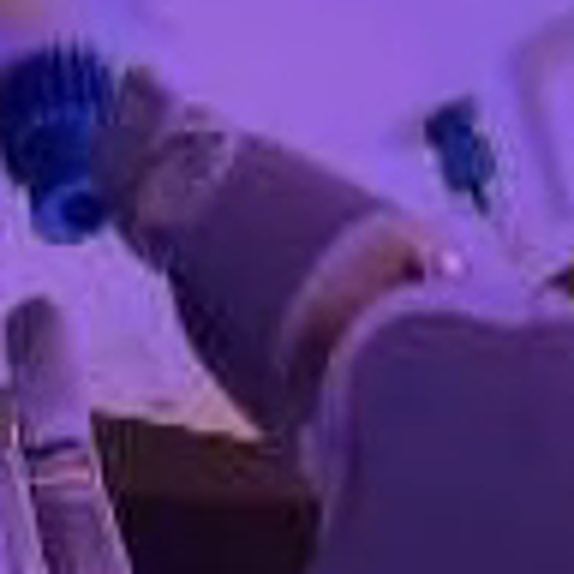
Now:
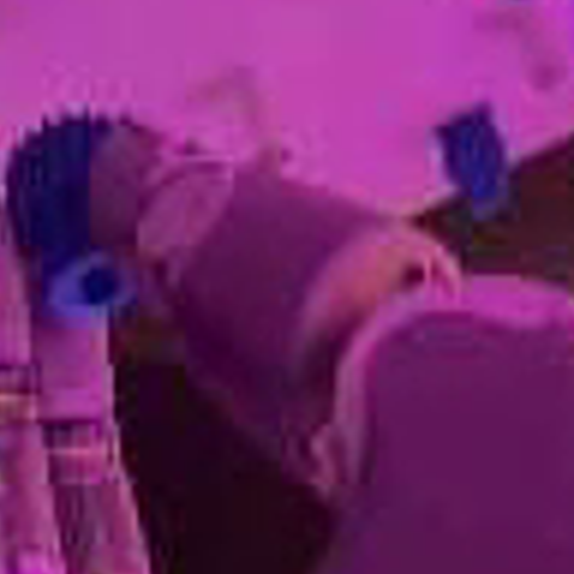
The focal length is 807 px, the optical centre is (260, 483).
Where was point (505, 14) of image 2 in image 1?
[477, 205]
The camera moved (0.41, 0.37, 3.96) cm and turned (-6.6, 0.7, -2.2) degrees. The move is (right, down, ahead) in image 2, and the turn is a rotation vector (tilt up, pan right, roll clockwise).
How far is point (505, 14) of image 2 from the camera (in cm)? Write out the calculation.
Match in image 1: (477, 205)
Lens distortion: too large to triangulate
Depth by eye ≈ 18.9 cm
